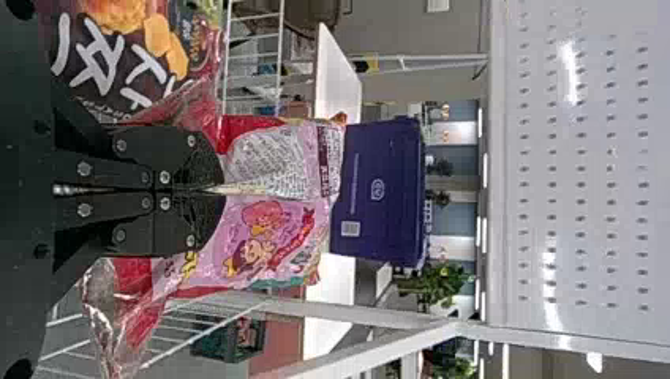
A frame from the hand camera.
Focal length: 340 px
the surface at 364,311 distance to camera: 1.3 ft
the surface at 446,119 → the surface at 387,87 length: 21.2 ft
nearer to lens (the surface at 387,87 / the surface at 446,119): the surface at 387,87
range to the surface at 473,144: 27.5 ft
camera distance the surface at 452,351 minus the surface at 568,147: 25.7 ft
straight-line distance the surface at 452,351 to the surface at 568,147: 29.9 ft
